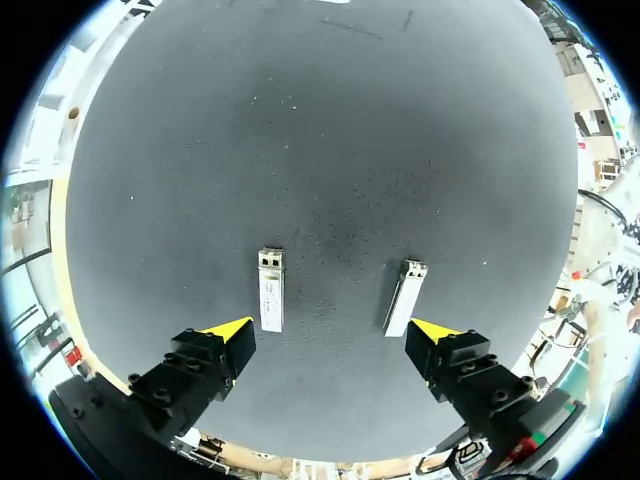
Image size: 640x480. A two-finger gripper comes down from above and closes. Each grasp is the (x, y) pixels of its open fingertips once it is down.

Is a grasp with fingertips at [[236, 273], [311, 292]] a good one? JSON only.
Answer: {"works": true}

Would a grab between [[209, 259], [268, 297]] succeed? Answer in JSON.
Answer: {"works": false, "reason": "finger_hits_object"}

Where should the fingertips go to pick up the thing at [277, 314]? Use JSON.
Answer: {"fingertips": [[246, 290], [300, 296]]}

